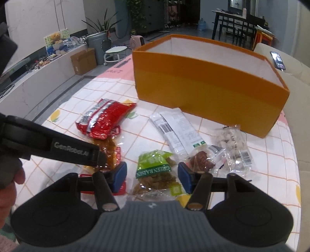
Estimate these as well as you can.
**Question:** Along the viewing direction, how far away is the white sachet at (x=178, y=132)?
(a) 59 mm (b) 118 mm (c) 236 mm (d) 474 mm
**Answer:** c

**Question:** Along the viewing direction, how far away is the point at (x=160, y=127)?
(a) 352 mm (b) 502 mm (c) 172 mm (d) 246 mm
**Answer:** d

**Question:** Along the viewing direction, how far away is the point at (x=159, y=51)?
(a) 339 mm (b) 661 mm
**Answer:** a

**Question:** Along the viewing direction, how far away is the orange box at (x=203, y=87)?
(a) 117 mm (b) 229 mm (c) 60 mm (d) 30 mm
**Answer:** b

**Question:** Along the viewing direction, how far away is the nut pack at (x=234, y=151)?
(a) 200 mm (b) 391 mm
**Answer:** a

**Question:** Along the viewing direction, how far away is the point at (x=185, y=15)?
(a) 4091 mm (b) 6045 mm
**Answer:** a

